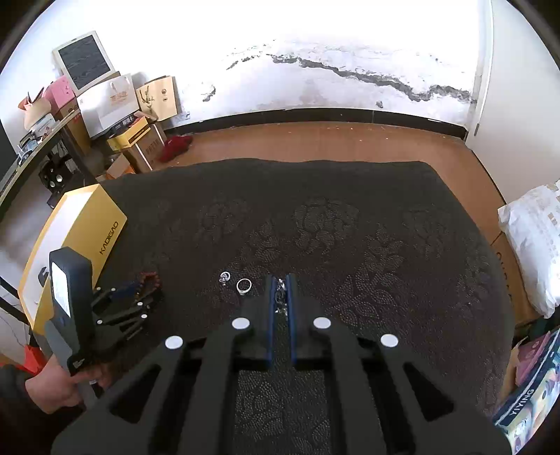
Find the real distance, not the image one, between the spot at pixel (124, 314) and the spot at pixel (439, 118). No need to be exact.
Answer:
74 inches
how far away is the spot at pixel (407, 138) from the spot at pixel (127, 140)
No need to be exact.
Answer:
73 inches
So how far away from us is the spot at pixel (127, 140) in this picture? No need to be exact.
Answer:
41 inches
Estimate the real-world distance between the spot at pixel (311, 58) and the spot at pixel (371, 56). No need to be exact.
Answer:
15 inches
